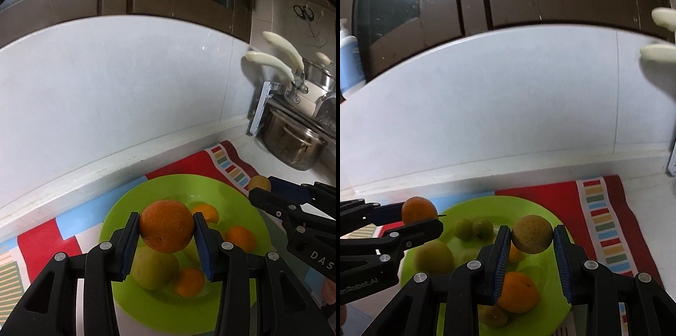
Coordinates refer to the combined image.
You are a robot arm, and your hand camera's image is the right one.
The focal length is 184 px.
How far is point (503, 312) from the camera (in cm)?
13.6
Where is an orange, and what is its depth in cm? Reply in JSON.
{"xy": [418, 209], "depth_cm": 13.5}
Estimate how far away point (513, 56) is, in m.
0.19
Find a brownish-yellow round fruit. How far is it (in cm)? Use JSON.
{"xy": [532, 235], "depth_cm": 11.0}
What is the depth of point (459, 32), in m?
0.20
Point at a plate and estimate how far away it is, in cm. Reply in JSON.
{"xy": [559, 318], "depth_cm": 12.9}
